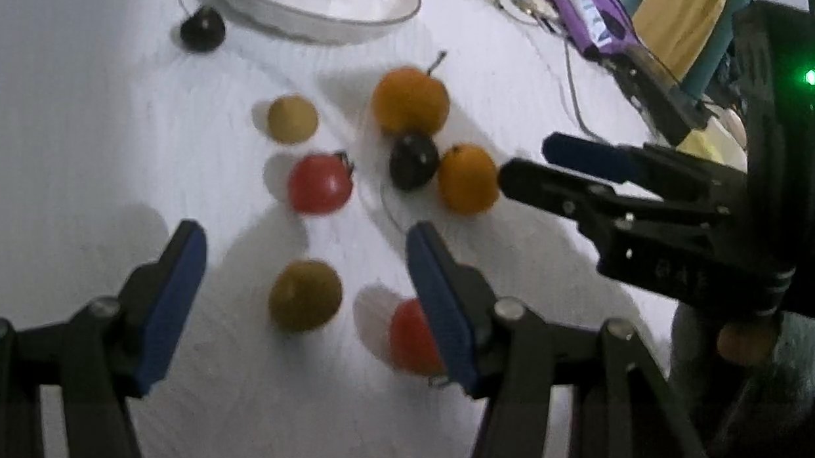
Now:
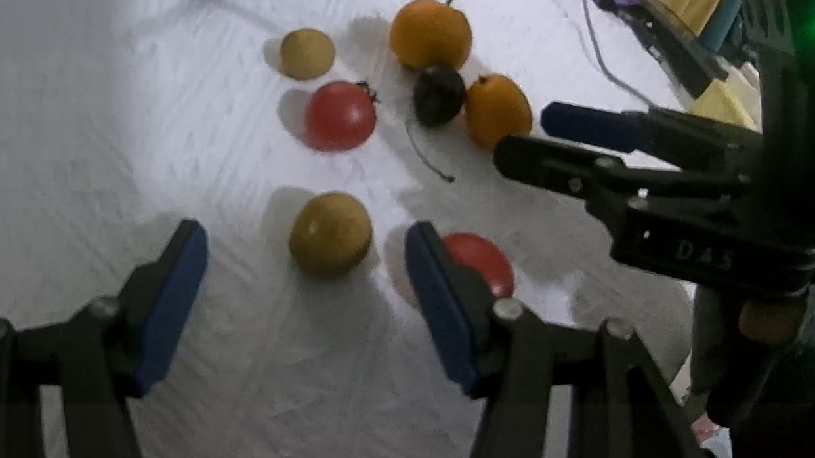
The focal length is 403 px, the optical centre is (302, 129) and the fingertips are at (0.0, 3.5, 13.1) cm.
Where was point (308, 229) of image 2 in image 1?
[287, 288]
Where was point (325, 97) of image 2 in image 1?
[306, 167]
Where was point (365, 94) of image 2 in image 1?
[343, 166]
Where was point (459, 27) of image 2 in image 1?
[437, 96]
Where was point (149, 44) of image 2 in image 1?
[146, 100]
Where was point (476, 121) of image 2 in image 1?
[448, 185]
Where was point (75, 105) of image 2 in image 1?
[76, 157]
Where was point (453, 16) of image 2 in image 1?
[432, 87]
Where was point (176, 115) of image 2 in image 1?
[170, 174]
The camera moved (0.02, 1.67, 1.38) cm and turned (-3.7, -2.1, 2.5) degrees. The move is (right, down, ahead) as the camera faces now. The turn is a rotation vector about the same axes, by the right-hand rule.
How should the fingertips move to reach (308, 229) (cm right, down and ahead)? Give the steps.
Match in image 1: (287, 288)
Lens distortion: too large to triangulate
Depth ≈ 11.7 cm
Right of the camera = (x - centre x) * depth / focal length = (308 - 302) * 11.7 / 403 = 0.2 cm
Down from the camera = (y - centre y) * depth / focal length = (229 - 129) * 11.7 / 403 = 2.9 cm
From the fingertips = (right, down, depth) - fingertips = (0.2, 2.9, 11.7) - (0.0, 3.5, 13.1) = (0.2, -0.6, -1.4) cm
Is that point where the fingertips would close? yes
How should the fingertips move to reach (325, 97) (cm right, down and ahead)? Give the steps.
Match in image 1: (306, 167)
Lens distortion: small
Without the rotation = (306, 167) rotated by (3.7, 2.1, -2.5) degrees = (322, 140)
Shift in y = 140 - 97 = 43 px
Pixels from centre = 140 - 129 = 11 px
Depth = (focal length * move down - pixels from centre * move ahead) / shift = (403 * 1.67 - 11 * 1.38) / 43 = (673.01 - 15.18) / 43 = 657.83 / 43 = 15.3 cm
Right of the camera = (x - centre x) * depth / focal length = (325 - 302) * 15.3 / 403 = 0.9 cm
Down from the camera = (y - centre y) * depth / focal length = (97 - 129) * 15.3 / 403 = -1.2 cm
From the fingertips = (right, down, depth) - fingertips = (0.9, -1.2, 15.3) - (0.0, 3.5, 13.1) = (0.9, -4.7, 2.2) cm
Is that point where the fingertips would close? no
